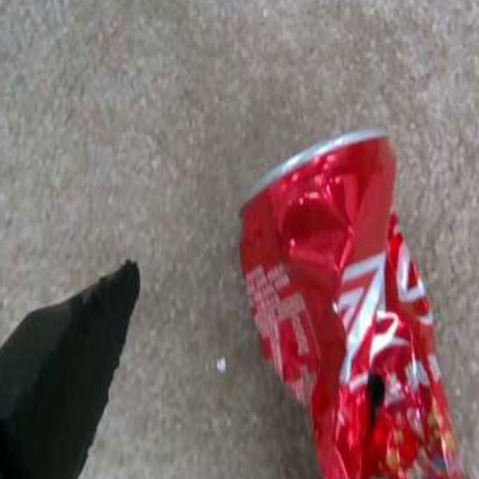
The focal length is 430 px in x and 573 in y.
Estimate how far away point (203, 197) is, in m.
0.17
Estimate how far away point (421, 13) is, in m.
0.19
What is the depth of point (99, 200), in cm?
16.4
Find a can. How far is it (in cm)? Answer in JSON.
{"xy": [351, 331], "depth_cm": 12.1}
